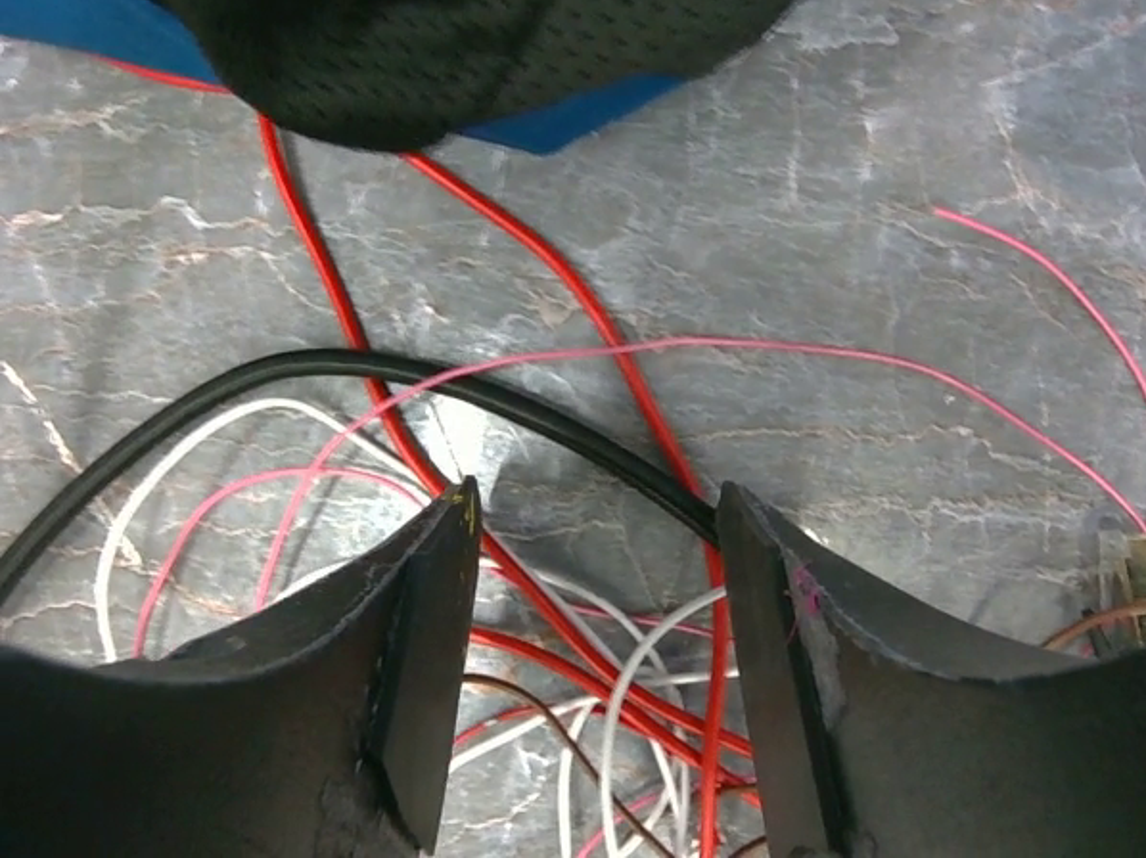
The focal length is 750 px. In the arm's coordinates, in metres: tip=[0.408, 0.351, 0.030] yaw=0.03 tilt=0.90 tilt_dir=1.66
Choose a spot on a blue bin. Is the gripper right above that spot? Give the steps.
Blue bin: pixel (62, 0)
Going straight down, the gripper lands at: (605, 497)
Gap right in the picture ≈ -0.103 m
Gap up in the picture ≈ 0.099 m
Picture right, in the arm's axes = (cos(yaw), sin(yaw)) = (cos(0.03), sin(0.03)) = (1.000, 0.030)
Picture up, in the arm's axes = (-sin(yaw), cos(yaw)) = (-0.030, 1.000)
Move = gap right × picture right + gap up × picture up = -0.103 × (1.000, 0.030) + 0.099 × (-0.030, 1.000) = (-0.106, 0.096) m
New position = tip + move = (0.408, 0.351) + (-0.106, 0.096) = (0.302, 0.447) m
Length of the move = √((-0.106)² + 0.096²) = 0.143 m
Lined up (within 0.02 m)? 0.143 ≥ 0.02, so no
